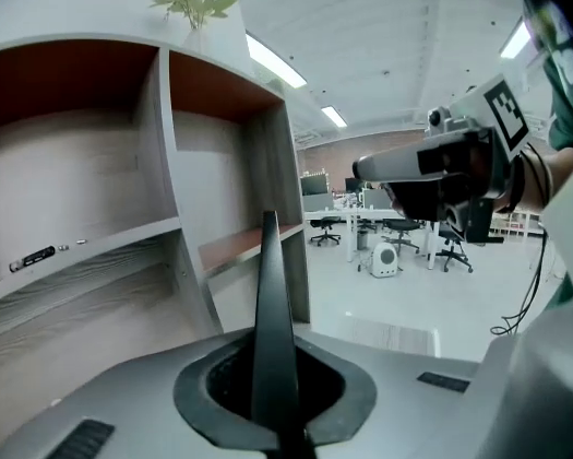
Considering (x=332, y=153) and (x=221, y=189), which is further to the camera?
(x=332, y=153)

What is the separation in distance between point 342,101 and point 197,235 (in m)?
4.648

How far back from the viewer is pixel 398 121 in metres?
4.424

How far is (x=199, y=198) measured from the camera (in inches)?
12.32

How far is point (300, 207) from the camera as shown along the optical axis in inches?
15.27

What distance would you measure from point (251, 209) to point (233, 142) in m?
0.181

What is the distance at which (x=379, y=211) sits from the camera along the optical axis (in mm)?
2094

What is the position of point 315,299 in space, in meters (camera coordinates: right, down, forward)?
(0.345, 0.790, 1.751)

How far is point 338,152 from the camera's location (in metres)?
5.457

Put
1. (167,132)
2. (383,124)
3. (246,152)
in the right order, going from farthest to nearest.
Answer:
(383,124), (246,152), (167,132)

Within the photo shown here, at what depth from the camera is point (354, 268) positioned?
2.385 meters

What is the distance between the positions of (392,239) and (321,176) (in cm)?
184.3

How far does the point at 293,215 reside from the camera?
40.3cm

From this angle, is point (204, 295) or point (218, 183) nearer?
point (204, 295)

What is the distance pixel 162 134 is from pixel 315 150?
6362 millimetres

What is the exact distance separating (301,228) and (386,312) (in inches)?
62.27

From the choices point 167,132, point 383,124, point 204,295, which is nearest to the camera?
point 167,132

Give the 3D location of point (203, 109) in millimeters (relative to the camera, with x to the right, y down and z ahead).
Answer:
(-155, -240, 265)

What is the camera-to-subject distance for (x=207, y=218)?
1.087 ft

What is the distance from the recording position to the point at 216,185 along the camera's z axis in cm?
34.9

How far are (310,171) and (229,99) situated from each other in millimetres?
6081

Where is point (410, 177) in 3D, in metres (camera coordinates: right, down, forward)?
(0.079, -0.034, 0.091)

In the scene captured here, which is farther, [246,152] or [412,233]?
[412,233]
